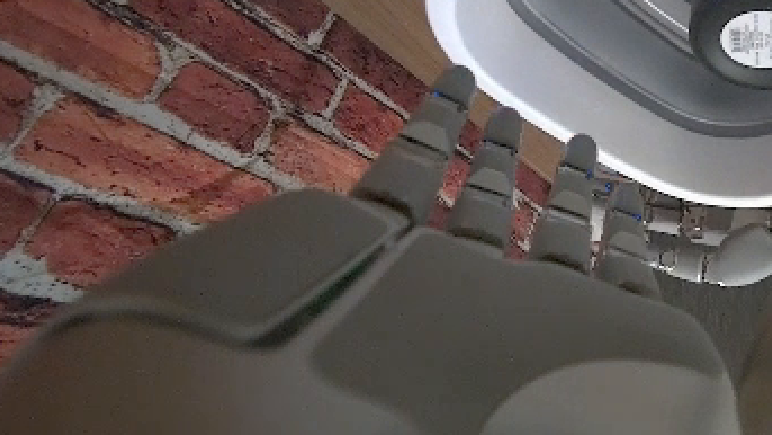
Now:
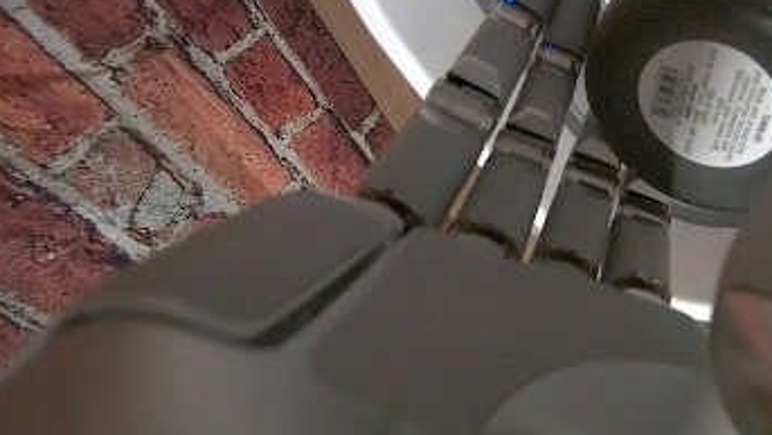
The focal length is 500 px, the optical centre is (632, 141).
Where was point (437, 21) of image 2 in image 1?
[524, 64]
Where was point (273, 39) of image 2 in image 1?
[355, 83]
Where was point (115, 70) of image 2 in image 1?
[264, 154]
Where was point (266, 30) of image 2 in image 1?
[348, 78]
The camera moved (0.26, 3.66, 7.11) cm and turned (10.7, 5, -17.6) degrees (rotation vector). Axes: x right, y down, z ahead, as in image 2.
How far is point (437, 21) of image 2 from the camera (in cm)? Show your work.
Same point in image 1: (524, 64)
Lens distortion: small, but non-square pixels can throw off triangulation
Depth ~ 20.2 cm
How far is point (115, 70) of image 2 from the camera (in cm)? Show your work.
Same point in image 1: (264, 154)
Lens distortion: small
Corrected for the turn = (264, 154) rotated by (-10.7, -5, 17.6) degrees = (192, 123)
Parallax in x = 192 - 115 = 77 px
Pixels from centre = 192 - 632 = -440 px
Depth = (focal length * move right - pixels from centre * move ahead) / parallax = (500 * 0.26 - (-440) * 7.11) / 77 = (130 - (-3128.4)) / 77 = 3258.4 / 77 = 42.3 cm
